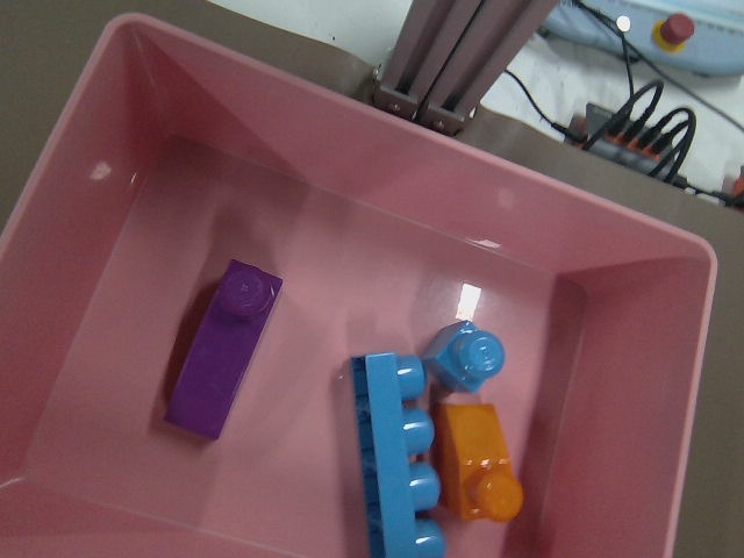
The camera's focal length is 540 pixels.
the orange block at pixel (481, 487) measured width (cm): 4
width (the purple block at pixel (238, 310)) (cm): 3
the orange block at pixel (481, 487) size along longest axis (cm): 6
